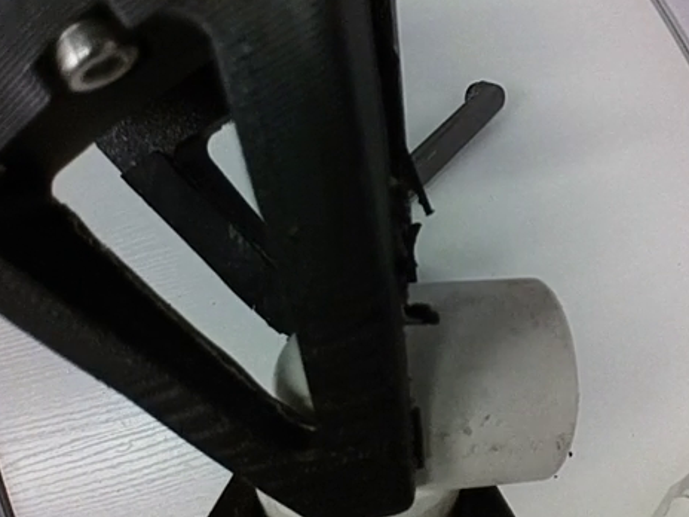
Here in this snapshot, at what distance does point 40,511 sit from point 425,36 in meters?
0.47

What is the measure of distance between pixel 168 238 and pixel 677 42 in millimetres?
549

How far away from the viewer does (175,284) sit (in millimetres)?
332

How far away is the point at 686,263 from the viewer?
1.234 ft

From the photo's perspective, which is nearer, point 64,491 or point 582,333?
point 64,491

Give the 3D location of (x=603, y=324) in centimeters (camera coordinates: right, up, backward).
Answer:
(19.8, -5.3, -35.6)

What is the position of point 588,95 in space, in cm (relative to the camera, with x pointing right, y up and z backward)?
(21.7, 14.2, -40.2)

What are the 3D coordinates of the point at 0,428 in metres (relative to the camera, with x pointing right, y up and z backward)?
(-0.244, -0.124, -0.296)

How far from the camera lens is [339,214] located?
45 mm

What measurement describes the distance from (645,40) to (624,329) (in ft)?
0.99

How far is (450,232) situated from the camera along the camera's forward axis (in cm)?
36.0

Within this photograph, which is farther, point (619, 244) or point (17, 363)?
point (619, 244)

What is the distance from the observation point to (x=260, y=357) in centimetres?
32.8

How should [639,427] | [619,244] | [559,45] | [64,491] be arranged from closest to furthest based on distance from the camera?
[64,491] → [639,427] → [619,244] → [559,45]

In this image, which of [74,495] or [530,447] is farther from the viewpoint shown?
[74,495]

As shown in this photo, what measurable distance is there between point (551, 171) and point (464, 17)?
6.21 inches

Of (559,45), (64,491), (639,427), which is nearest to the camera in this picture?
(64,491)

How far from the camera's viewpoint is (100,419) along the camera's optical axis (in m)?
0.31

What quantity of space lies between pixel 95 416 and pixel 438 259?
261mm

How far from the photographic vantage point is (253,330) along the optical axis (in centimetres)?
33.1

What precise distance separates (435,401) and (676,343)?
399 mm

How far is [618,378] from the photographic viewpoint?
348 mm

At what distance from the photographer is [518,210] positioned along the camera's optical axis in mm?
370
